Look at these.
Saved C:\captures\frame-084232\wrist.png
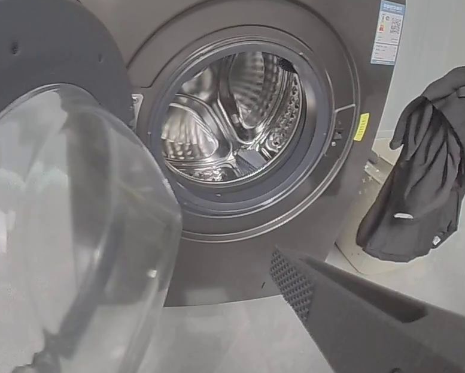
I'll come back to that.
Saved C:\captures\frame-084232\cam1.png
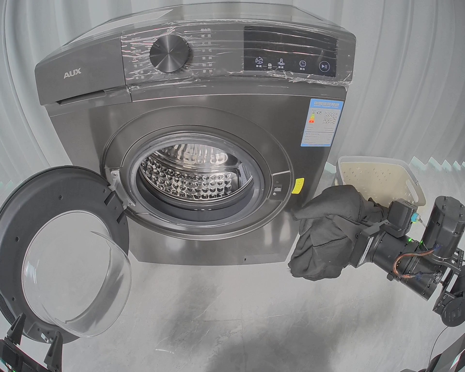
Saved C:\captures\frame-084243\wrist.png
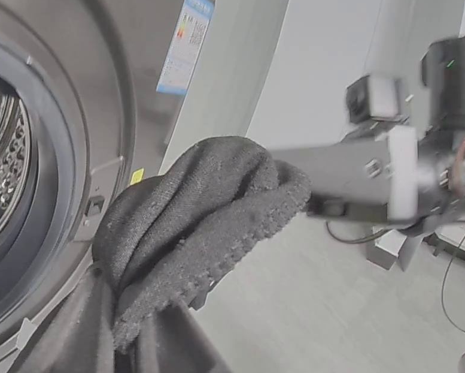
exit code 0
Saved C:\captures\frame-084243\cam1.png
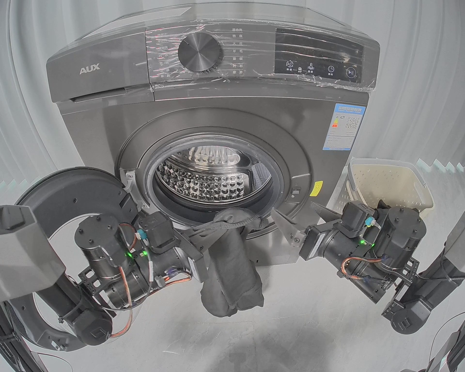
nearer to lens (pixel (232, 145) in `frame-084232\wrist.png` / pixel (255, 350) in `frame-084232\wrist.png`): pixel (255, 350) in `frame-084232\wrist.png`
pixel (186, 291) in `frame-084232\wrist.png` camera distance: 0.728 metres
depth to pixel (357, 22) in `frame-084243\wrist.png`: 2.231 metres
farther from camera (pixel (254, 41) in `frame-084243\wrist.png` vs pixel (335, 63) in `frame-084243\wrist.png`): pixel (335, 63) in `frame-084243\wrist.png`
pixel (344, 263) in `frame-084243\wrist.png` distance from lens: 1.700 metres
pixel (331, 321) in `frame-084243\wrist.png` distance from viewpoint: 1.182 metres
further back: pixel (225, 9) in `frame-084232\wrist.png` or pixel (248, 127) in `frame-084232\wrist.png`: pixel (248, 127) in `frame-084232\wrist.png`
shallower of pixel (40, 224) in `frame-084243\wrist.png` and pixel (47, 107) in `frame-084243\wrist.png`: pixel (47, 107) in `frame-084243\wrist.png`
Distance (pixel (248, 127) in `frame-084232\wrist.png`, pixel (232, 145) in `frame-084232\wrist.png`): 0.068 metres
